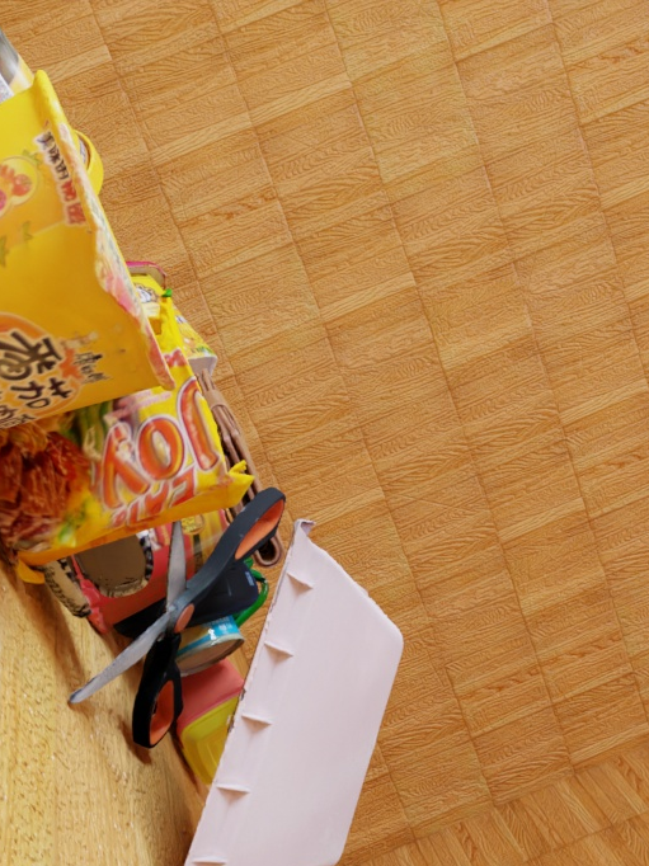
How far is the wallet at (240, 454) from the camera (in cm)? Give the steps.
Endpoints: (208, 370), (273, 567)
True size ≈ 14.7 cm
Size in pixels = √((273 − 208)² + (567 − 370)²) = 207 px
Focal length ≈ 1170 px
Distance from the camera = focal length × true size ÷ size in pixels = 1170 × 14.7 ÷ 207 = 83.1 cm
